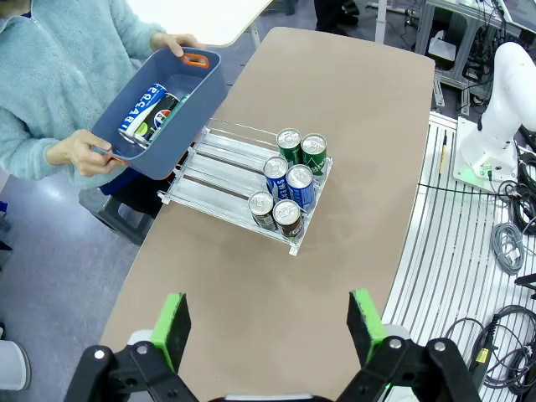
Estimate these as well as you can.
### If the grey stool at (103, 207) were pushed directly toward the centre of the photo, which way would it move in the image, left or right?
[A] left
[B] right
[B]

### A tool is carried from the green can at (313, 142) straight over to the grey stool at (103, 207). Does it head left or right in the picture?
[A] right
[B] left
[B]

